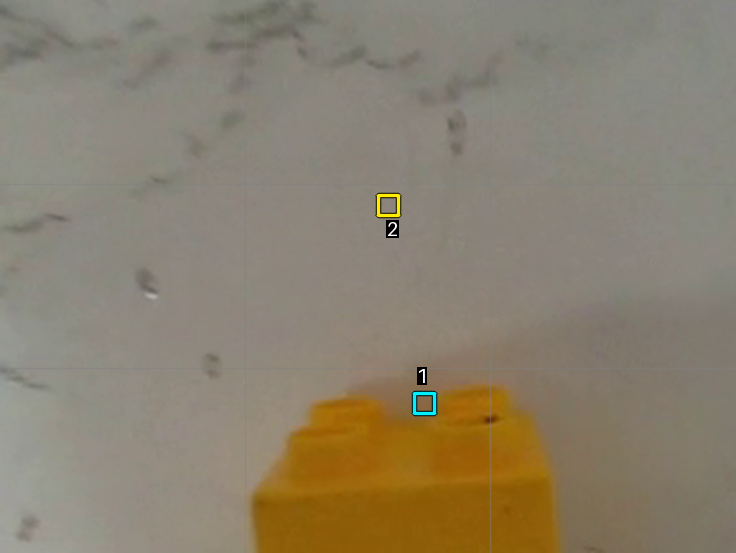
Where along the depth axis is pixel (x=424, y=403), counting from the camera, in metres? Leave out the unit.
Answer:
0.133
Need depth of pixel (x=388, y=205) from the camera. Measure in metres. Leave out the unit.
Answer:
0.132
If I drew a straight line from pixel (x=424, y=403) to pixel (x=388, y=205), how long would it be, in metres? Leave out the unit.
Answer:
0.027
